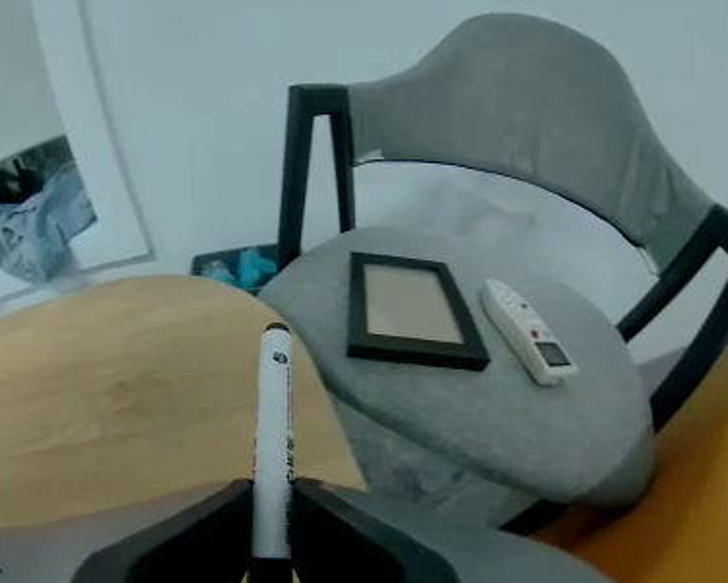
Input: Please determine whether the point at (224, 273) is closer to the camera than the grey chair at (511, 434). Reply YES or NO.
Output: NO.
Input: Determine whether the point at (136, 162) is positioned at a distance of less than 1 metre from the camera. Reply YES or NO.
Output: YES.
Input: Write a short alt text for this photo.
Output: A gripper holds a white marker near a wooden table and a grey chair with a frame and a remote on it.
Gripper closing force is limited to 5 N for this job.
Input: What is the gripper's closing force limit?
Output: 5 N
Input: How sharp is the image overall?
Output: Somewhat soft and blurry
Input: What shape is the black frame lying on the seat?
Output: Rectangular
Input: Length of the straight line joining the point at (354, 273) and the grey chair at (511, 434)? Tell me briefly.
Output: It's about 0.206 metres.
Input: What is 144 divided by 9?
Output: 144 divided by 9 is 16.
